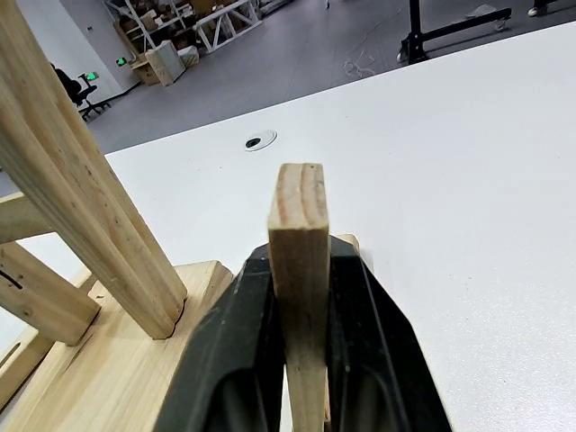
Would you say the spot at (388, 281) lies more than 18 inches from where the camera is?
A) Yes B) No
B) No
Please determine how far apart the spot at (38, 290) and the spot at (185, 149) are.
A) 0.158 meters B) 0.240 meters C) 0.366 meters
C) 0.366 meters
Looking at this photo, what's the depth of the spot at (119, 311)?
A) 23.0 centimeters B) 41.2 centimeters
A) 23.0 centimeters
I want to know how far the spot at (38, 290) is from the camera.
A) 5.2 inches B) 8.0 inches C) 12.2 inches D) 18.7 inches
B) 8.0 inches
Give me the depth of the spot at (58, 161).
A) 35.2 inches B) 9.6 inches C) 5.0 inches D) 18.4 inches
C) 5.0 inches
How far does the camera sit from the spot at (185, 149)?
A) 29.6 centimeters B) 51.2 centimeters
B) 51.2 centimeters
